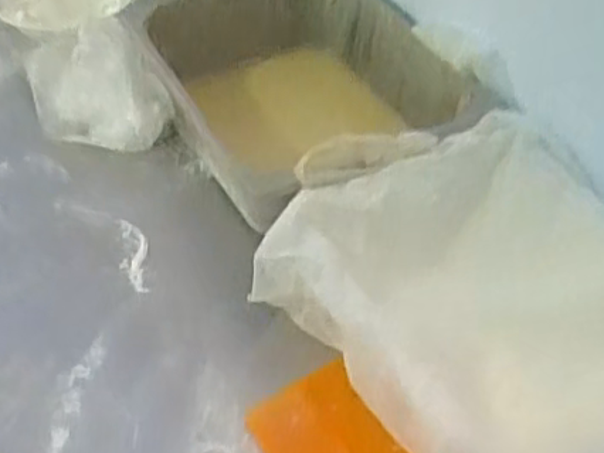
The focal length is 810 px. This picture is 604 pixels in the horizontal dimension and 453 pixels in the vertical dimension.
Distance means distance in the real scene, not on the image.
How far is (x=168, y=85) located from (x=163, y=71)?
0.02 metres

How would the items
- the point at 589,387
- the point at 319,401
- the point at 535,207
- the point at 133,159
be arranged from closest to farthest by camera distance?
the point at 589,387, the point at 319,401, the point at 535,207, the point at 133,159

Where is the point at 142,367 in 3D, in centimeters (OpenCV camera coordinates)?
(-13.3, 11.8, 67.0)

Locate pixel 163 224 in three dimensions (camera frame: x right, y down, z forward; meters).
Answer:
(-0.134, -0.002, 0.786)

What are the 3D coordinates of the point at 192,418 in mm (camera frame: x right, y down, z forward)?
(-87, 151, 628)

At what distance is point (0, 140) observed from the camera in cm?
91.1

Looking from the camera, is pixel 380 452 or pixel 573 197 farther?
pixel 573 197

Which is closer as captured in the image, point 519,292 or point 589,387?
point 589,387

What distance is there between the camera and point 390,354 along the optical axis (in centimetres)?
62.9

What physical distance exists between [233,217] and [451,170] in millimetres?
212

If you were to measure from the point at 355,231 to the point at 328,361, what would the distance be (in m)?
0.11

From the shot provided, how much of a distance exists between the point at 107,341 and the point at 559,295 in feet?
1.24

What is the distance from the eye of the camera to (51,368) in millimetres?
661

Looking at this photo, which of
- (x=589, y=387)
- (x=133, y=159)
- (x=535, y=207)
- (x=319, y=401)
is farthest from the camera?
(x=133, y=159)

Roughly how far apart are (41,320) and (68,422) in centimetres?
11.8

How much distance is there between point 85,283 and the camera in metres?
0.74

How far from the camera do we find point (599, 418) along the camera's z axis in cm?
52.7

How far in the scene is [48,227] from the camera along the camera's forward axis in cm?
80.8

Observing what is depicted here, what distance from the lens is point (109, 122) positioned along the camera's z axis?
84.3 centimetres

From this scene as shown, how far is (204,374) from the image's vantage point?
26.04 inches

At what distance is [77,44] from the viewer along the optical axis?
3.005 feet

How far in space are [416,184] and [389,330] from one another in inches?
5.10

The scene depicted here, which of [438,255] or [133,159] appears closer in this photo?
[438,255]
